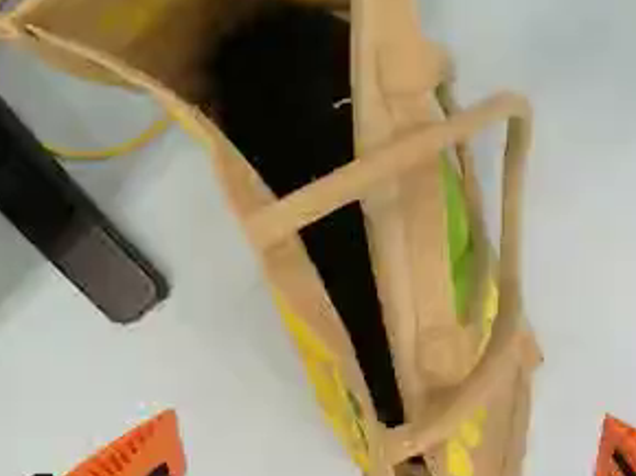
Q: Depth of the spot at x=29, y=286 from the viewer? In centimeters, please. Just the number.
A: 63.0
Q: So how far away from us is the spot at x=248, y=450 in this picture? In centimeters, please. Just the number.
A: 59.9
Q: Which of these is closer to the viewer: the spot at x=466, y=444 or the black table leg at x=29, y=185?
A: spot at x=466, y=444
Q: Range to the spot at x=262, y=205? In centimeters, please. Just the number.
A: 28.4
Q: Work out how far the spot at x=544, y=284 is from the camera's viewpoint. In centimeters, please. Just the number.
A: 54.0
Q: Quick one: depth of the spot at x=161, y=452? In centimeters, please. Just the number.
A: 16.5
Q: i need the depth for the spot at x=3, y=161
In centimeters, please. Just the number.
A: 56.8
